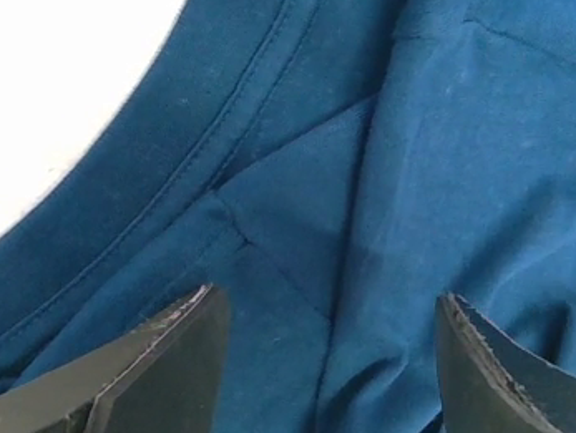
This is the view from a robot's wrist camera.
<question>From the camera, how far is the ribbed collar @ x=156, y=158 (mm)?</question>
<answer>Approximately 143 millimeters.</answer>
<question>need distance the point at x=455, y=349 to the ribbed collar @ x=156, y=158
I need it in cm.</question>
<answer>Approximately 7.4 centimeters.</answer>
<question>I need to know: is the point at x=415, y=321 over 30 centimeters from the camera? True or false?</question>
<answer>False.</answer>
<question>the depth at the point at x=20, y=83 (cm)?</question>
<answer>Approximately 12.9 centimeters.</answer>
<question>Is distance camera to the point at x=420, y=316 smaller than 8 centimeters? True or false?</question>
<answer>False.</answer>
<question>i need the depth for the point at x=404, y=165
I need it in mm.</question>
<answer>Approximately 155 millimeters.</answer>
